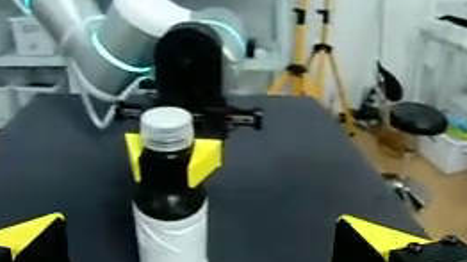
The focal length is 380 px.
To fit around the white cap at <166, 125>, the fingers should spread 4.0 centimeters.
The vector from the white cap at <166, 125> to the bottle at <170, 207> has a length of 6.8 centimeters.
